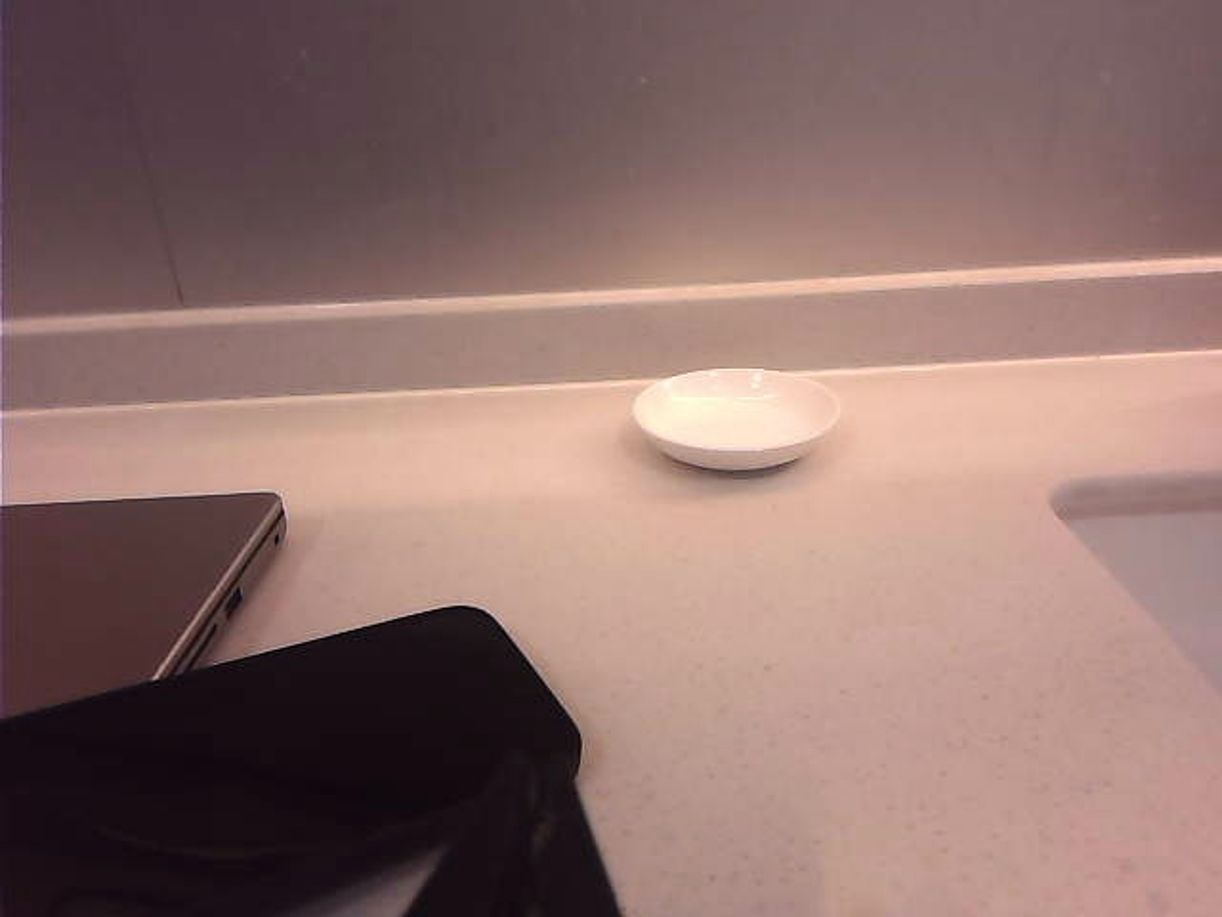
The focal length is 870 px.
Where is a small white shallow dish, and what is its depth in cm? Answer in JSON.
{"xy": [736, 415], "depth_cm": 44.9}
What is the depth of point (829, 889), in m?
0.210
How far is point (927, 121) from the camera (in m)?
0.473
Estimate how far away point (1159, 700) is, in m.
0.261
